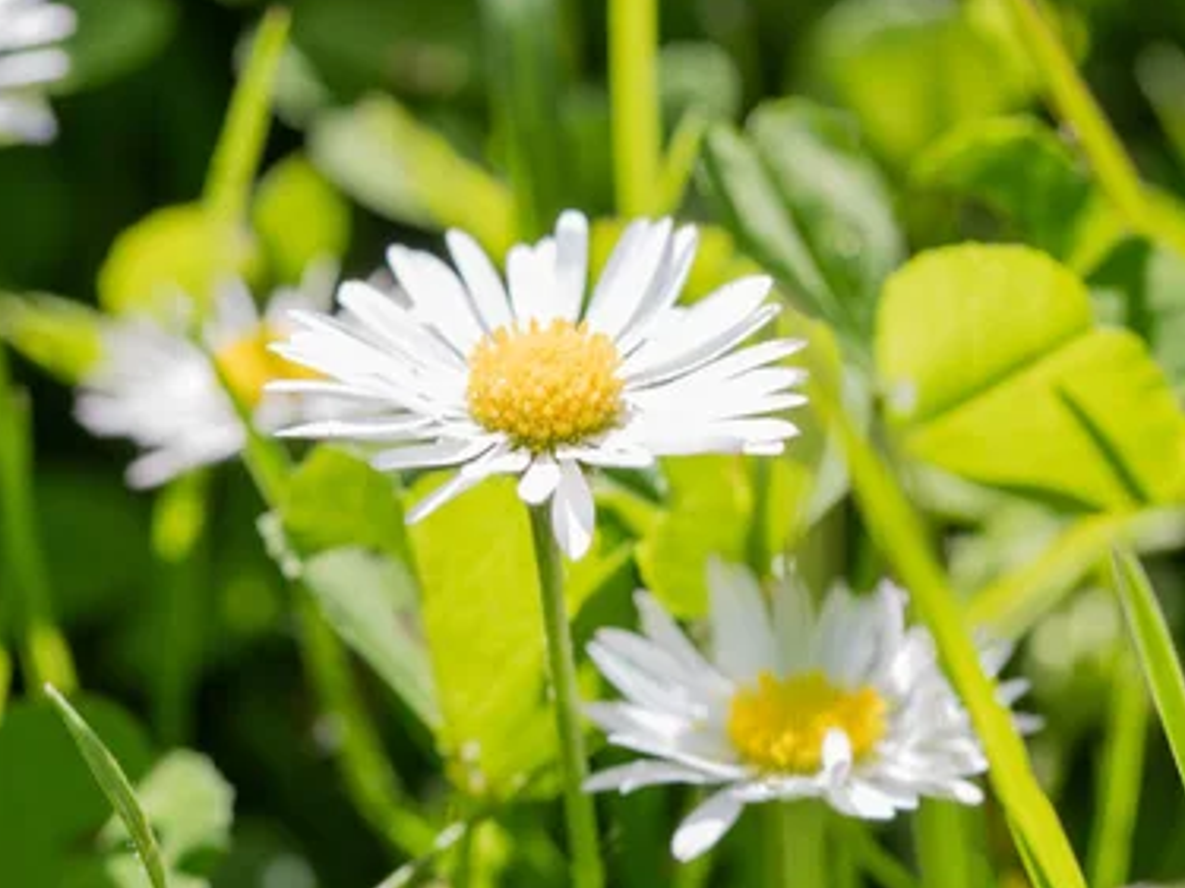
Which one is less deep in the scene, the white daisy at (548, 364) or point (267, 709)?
The white daisy at (548, 364) is in front.
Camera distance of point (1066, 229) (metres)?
0.218 metres from the camera.
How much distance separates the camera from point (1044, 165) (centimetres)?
It's 21.6 centimetres away.
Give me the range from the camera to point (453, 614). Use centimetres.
It's roughly 19.5 centimetres from the lens.
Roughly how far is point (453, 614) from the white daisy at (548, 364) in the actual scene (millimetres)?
Approximately 16 millimetres.
